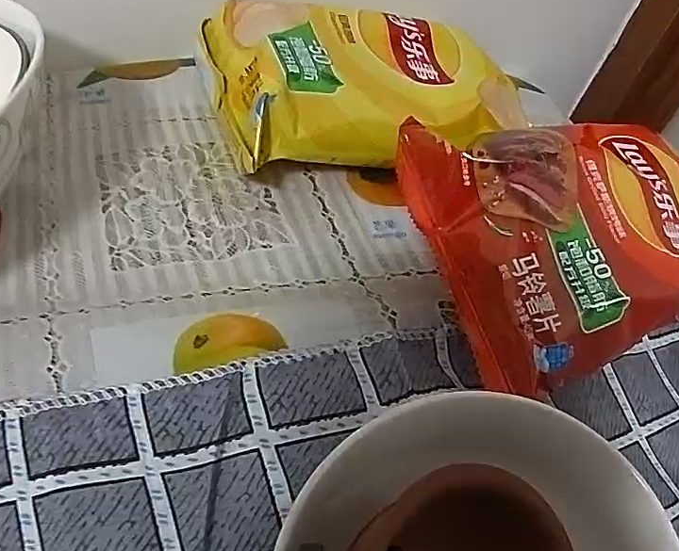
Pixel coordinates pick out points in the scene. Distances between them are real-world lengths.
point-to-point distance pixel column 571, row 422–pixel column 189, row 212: 17.6 centimetres
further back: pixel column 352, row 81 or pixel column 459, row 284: pixel column 352, row 81
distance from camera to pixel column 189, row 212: 24.8 centimetres
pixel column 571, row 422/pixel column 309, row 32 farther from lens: pixel column 309, row 32
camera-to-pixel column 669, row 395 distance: 25.6 centimetres
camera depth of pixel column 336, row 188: 28.2 centimetres
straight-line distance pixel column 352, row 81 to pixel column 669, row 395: 21.6 centimetres
